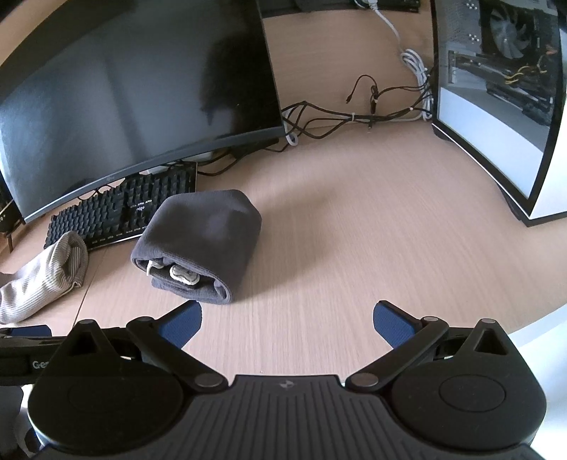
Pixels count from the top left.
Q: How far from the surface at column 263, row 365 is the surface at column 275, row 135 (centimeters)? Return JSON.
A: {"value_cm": 33.6}
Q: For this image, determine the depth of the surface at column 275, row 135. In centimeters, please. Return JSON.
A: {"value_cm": 40.3}
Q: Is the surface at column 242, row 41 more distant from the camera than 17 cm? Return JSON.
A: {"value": true}
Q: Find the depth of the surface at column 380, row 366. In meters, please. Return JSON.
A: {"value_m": 0.062}
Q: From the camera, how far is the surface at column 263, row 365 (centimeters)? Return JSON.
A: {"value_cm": 24.7}
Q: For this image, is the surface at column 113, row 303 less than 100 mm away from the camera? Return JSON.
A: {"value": false}
